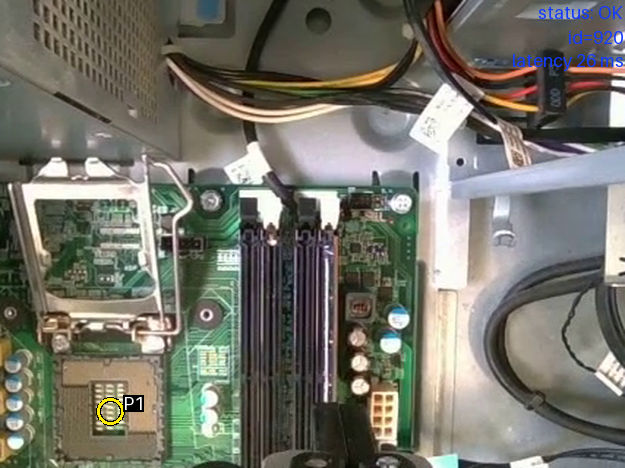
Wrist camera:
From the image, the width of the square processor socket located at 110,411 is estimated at 40 millimetres.
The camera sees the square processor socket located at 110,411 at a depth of 225 millimetres.
